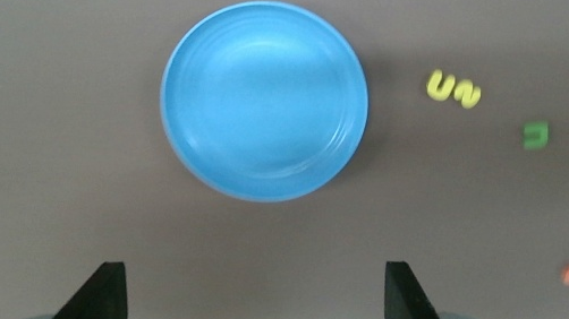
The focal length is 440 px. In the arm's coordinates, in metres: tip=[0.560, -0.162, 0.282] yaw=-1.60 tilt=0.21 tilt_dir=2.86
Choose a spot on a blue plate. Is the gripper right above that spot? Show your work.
Blue plate: pixel (264, 86)
Spot straight below the gripper: (288, 87)
Gap right in the picture ≈ -0.023 m
Gap up in the picture ≈ 0.001 m
Picture right, in the arm's axes = (cos(yaw), sin(yaw)) = (cos(-1.60), sin(-1.60)) = (-0.029, -1.000)
Picture up, in the arm's axes = (-sin(yaw), cos(yaw)) = (1.000, -0.029)
Move = gap right × picture right + gap up × picture up = -0.023 × (-0.029, -1.000) + 0.001 × (1.000, -0.029) = (0.002, 0.023) m
Goal = tip + move = (0.560, -0.162) + (0.002, 0.023) = (0.562, -0.139) m
Distance to move = √(0.002² + 0.023²) = 0.023 m
Lined up (within 0.02 m)? 0.023 ≥ 0.02, so no
